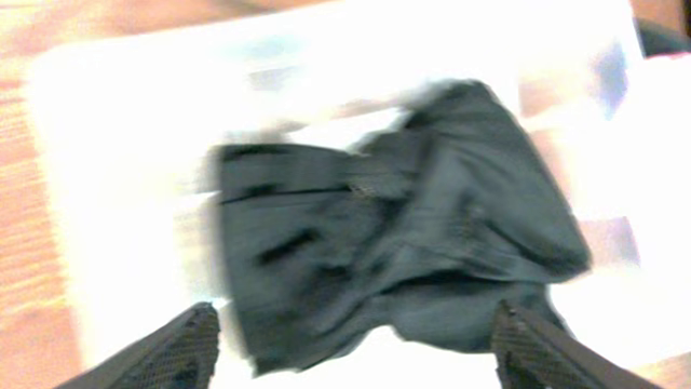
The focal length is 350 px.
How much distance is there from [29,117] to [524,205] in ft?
1.519

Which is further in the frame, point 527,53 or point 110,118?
point 527,53

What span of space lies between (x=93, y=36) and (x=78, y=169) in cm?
13.2

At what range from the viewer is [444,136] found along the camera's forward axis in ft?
0.992

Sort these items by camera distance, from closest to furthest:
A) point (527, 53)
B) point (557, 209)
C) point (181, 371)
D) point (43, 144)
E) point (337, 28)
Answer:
1. point (181, 371)
2. point (337, 28)
3. point (557, 209)
4. point (43, 144)
5. point (527, 53)

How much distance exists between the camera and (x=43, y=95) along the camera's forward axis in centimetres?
33.2

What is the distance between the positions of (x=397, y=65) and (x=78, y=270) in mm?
358

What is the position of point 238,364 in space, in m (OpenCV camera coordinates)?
(-0.103, 0.159, 0.328)

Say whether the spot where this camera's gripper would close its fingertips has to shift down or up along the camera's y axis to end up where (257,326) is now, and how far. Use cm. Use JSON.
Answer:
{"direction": "down", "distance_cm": 7.8}

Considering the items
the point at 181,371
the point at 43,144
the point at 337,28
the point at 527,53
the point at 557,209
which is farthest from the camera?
the point at 527,53

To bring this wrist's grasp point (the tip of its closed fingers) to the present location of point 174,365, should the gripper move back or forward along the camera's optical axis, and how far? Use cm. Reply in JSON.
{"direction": "back", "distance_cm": 1.8}

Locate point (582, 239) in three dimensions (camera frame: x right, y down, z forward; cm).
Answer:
(20.1, 3.8, 29.8)

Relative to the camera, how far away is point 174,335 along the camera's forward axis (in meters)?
0.076

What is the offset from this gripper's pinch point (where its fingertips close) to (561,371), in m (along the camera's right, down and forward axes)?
(0.039, -0.002, -0.033)

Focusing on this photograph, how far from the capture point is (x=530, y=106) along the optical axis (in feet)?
1.235

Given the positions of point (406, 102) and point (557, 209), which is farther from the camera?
point (406, 102)

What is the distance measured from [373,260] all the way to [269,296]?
3.69 inches

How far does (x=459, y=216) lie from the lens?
0.292 metres

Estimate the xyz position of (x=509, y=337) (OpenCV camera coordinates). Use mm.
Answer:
(37, 33, 80)

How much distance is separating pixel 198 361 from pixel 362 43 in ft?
0.803

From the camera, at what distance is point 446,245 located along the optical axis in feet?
0.943

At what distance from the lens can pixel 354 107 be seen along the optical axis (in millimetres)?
352

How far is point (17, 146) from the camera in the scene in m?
0.326

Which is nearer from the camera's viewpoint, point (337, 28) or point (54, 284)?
point (337, 28)

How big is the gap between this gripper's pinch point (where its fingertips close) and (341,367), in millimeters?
276

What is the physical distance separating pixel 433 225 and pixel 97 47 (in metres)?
0.363

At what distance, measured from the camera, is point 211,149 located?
0.335 metres
